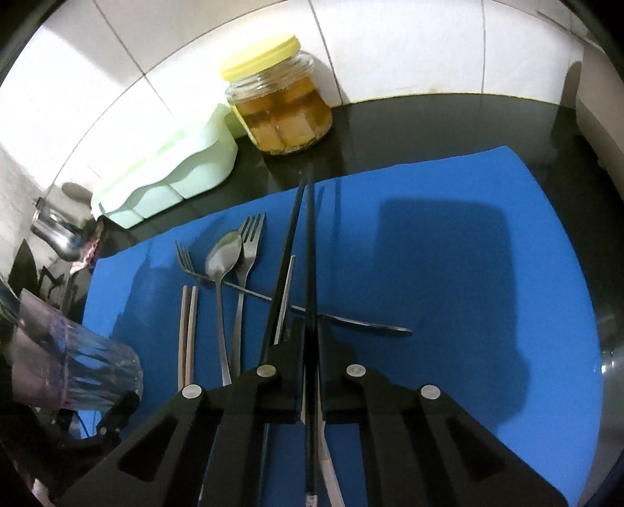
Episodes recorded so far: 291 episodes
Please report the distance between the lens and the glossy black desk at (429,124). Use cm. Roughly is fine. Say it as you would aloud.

Nineteen centimetres

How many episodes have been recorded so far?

So far, 291 episodes have been recorded.

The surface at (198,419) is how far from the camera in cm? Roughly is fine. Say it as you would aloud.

Six centimetres

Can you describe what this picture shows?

A gripper reaches over a blue mat on a shiny black counter, with forks, a spoon, chopsticks, a clear cup, a jar and a pale green container around it.

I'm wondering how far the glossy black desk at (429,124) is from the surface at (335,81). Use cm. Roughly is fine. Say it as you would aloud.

Eleven centimetres

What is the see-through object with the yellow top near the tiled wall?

A lidded jar

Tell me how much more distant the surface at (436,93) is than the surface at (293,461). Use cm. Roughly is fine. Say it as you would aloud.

Eleven centimetres

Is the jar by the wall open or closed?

The jar is closed.

